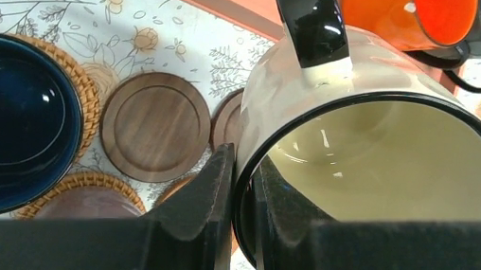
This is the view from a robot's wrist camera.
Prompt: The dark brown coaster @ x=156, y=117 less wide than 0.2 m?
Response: Yes.

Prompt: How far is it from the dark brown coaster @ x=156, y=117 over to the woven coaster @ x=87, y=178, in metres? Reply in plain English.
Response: The distance separating the dark brown coaster @ x=156, y=117 and the woven coaster @ x=87, y=178 is roughly 0.070 m.

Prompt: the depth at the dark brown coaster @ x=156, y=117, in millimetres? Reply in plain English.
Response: The dark brown coaster @ x=156, y=117 has a depth from the camera of 300 mm.

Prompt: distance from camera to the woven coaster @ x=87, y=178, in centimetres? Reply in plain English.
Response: Measured from the camera, the woven coaster @ x=87, y=178 is 28.0 cm away.

